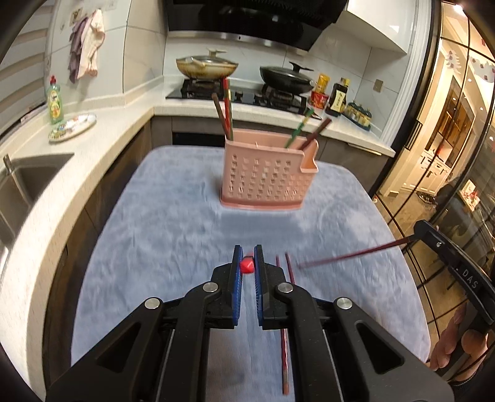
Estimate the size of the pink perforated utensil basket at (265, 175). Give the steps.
Physical size ≈ 16.0 cm
Opposite edges: (266, 209), (273, 132)
Size in pixels = √((273 - 266)² + (209 - 132)²) = 77 px
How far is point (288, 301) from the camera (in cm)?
7.0
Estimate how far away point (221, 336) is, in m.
0.211
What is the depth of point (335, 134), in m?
0.799
